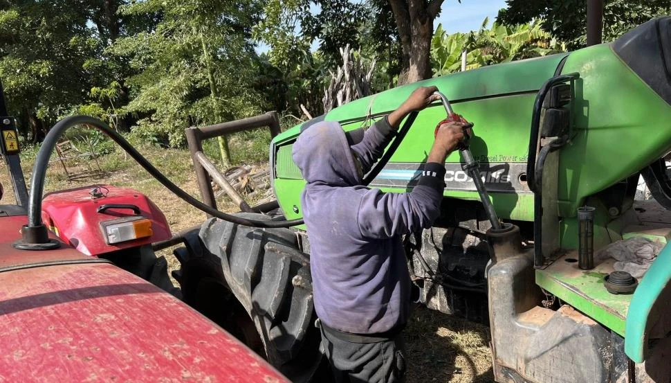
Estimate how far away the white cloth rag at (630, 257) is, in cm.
172.2
